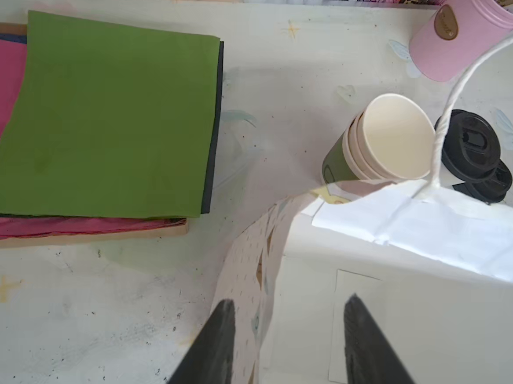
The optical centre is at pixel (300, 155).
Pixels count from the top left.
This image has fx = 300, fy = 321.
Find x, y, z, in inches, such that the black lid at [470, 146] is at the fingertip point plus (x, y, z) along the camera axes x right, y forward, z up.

8.4, 10.1, 2.1

